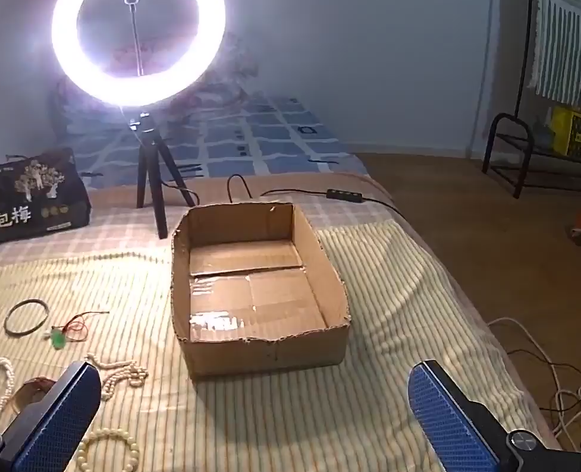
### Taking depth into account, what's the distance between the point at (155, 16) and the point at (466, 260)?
Around 114.7 cm.

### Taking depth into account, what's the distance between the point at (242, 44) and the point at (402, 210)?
Around 89.9 cm.

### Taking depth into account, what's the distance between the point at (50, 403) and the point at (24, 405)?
Around 32.5 cm.

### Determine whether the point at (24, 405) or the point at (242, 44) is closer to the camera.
It's the point at (24, 405).

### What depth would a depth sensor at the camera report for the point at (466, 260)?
Maybe 115.9 cm.

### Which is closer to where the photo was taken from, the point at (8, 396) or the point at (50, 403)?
The closer one is the point at (50, 403).

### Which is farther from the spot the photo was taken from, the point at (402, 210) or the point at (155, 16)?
Probably the point at (402, 210).

